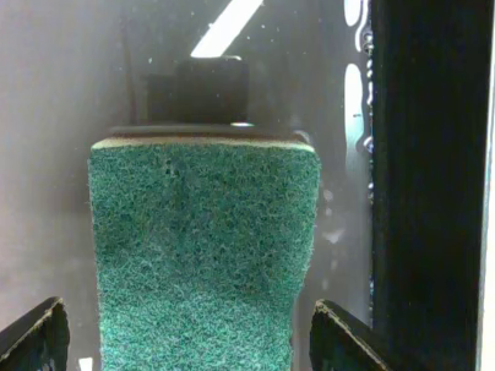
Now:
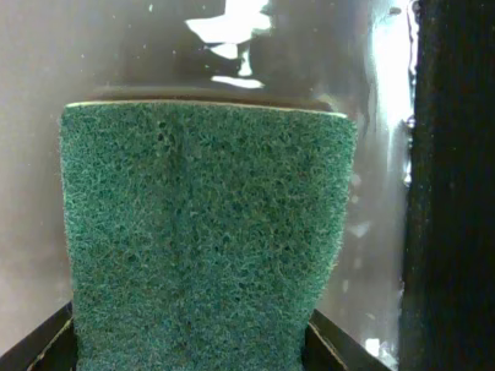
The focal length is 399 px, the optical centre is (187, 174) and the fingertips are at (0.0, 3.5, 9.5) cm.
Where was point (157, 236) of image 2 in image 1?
[166, 250]
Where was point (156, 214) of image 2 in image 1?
[165, 232]
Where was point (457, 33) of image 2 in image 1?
[399, 78]
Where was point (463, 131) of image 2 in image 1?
[409, 157]
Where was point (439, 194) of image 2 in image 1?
[393, 206]
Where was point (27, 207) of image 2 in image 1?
[54, 228]
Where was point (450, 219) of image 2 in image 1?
[401, 227]
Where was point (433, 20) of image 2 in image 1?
[381, 66]
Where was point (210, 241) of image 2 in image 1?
[209, 252]
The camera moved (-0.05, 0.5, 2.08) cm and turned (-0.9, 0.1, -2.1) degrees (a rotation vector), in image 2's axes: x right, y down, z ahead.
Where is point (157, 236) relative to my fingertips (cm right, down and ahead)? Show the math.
Match in image 1: (166, 250)
Lens distortion: small
Corrected for the turn = (166, 250) rotated by (0.9, -0.1, 2.1) degrees = (163, 243)
Parallax in y = 243 - 236 = 7 px, too small to triangulate
Depth by eye ~ 7.7 cm
Right of the camera = (x - centre x) * depth / focal length = (157 - 187) * 7.7 / 399 = -0.6 cm
Down from the camera = (y - centre y) * depth / focal length = (236 - 174) * 7.7 / 399 = 1.2 cm
From the fingertips = (right, down, depth) - fingertips = (-0.6, 1.2, 7.7) - (0.0, 3.5, 9.5) = (-0.6, -2.3, -1.8) cm
Between the fingers? no
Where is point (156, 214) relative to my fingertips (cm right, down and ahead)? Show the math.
Match in image 1: (165, 232)
Lens distortion: small, but the parallax is too slight for a reliable depth
Depth by eye ~ 7.7 cm
Right of the camera = (x - centre x) * depth / focal length = (156 - 187) * 7.7 / 399 = -0.6 cm
Down from the camera = (y - centre y) * depth / focal length = (214 - 174) * 7.7 / 399 = 0.8 cm
From the fingertips = (right, down, depth) - fingertips = (-0.6, 0.8, 7.7) - (0.0, 3.5, 9.5) = (-0.6, -2.7, -1.8) cm
Between the fingers? no
